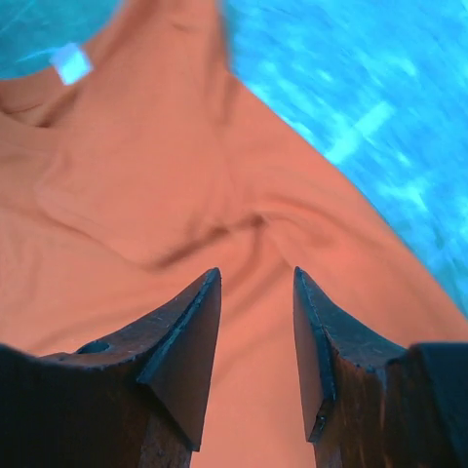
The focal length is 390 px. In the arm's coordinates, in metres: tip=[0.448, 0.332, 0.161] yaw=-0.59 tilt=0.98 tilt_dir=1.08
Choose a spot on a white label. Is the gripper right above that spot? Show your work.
White label: at (71, 63)
Where the gripper would land: (293, 275)
Gap right in the image ~ -0.189 m
Gap up in the image ~ 0.179 m
Image right, in the arm's axes = (cos(yaw), sin(yaw)) = (cos(-0.59), sin(-0.59)) = (0.831, -0.556)
Image up, in the arm's axes = (-sin(yaw), cos(yaw)) = (0.556, 0.831)
Move = gap right * image right + gap up * image up = -0.189 * (0.831, -0.556) + 0.179 * (0.556, 0.831) = (-0.058, 0.254) m
Target = tip + move = (0.448, 0.332) + (-0.058, 0.254) = (0.390, 0.586) m
Length of the move = sqrt((-0.058)**2 + 0.254**2) = 0.261 m
Lined up (within 0.02 m)? 0.261 >= 0.02, so no
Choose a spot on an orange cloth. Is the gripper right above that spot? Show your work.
Orange cloth: at (117, 184)
Where the gripper would land: (293, 275)
Gap right in the image ~ -0.144 m
Gap up in the image ~ 0.073 m
Image right, in the arm's axes = (cos(yaw), sin(yaw)) = (cos(-0.59), sin(-0.59)) = (0.831, -0.556)
Image up, in the arm's axes = (-sin(yaw), cos(yaw)) = (0.556, 0.831)
Move = gap right * image right + gap up * image up = -0.144 * (0.831, -0.556) + 0.073 * (0.556, 0.831) = (-0.079, 0.141) m
Target = tip + move = (0.448, 0.332) + (-0.079, 0.141) = (0.369, 0.473) m
Length of the move = sqrt((-0.079)**2 + 0.141**2) = 0.162 m
Lined up (within 0.02 m)? 0.162 >= 0.02, so no
